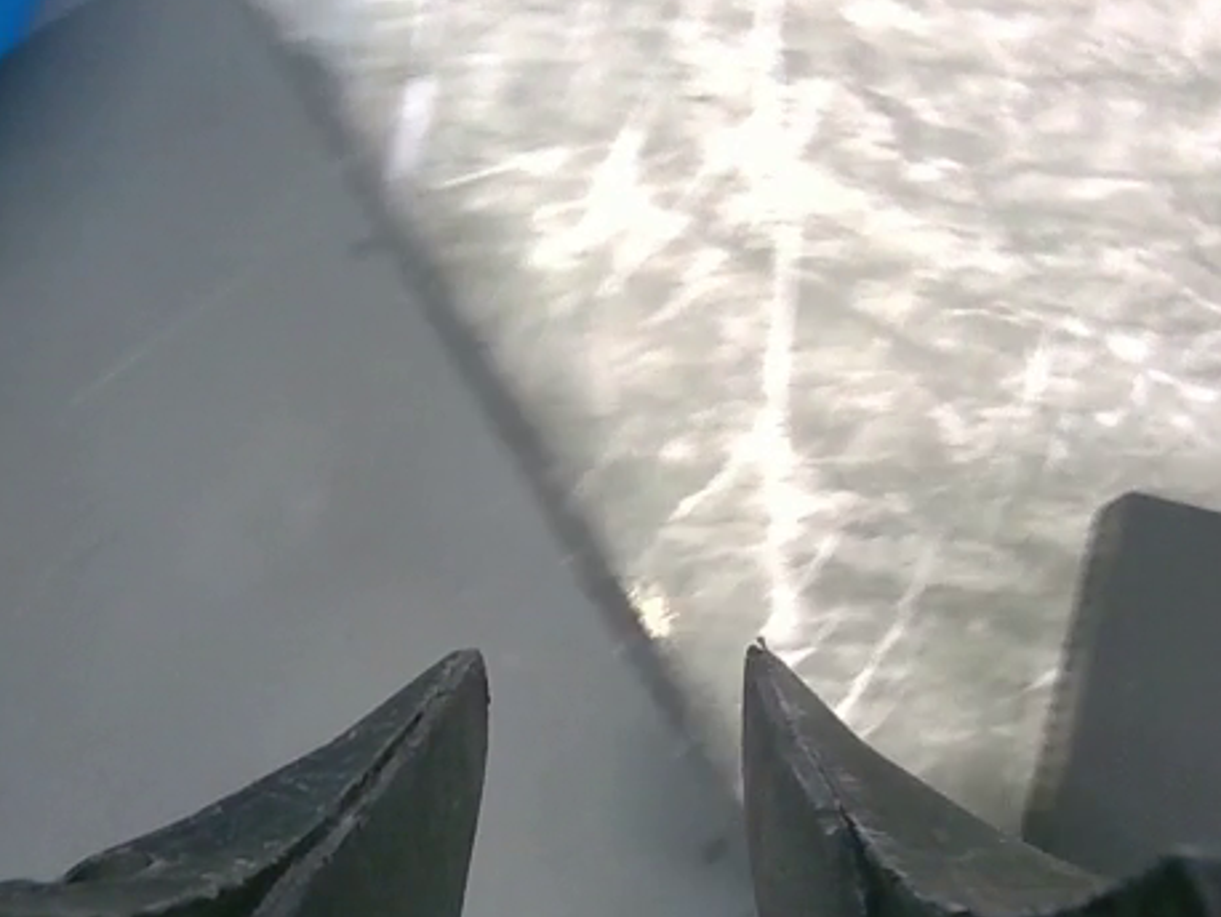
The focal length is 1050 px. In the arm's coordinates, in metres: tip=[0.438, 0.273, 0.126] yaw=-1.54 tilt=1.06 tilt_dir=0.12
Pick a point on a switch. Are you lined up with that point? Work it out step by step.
Switch: at (94, 529)
Spot straight below the gripper: (678, 697)
Offset right in the image ≈ -0.133 m
Offset up in the image ≈ 0.038 m
Image right, in the arm's axes = (cos(yaw), sin(yaw)) = (cos(-1.54), sin(-1.54)) = (0.031, -1.000)
Image up, in the arm's axes = (-sin(yaw), cos(yaw)) = (1.000, 0.031)
Move = offset right * image right + offset up * image up = -0.133 * (0.031, -1.000) + 0.038 * (1.000, 0.031) = (0.034, 0.134) m
New position = tip + move = (0.438, 0.273) + (0.034, 0.134) = (0.472, 0.407) m
Distance to move = sqrt(0.034^2 + 0.134^2) = 0.138 m
Lined up (within 0.02 m)? 0.138 >= 0.02, so no
